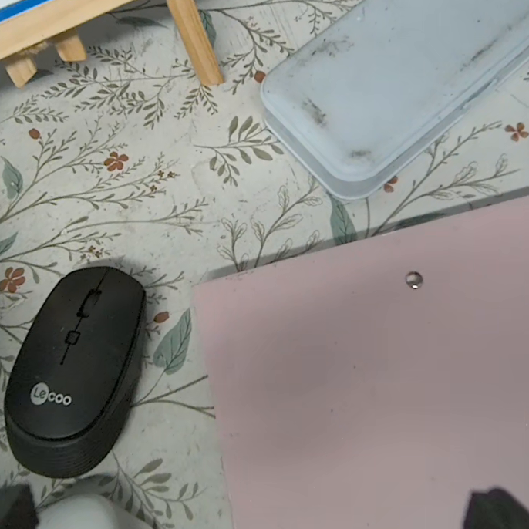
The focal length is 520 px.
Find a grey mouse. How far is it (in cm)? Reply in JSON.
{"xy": [73, 378], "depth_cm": 24.8}
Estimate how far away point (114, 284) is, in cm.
28.0
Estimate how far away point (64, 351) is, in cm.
25.5
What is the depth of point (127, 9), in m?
0.389
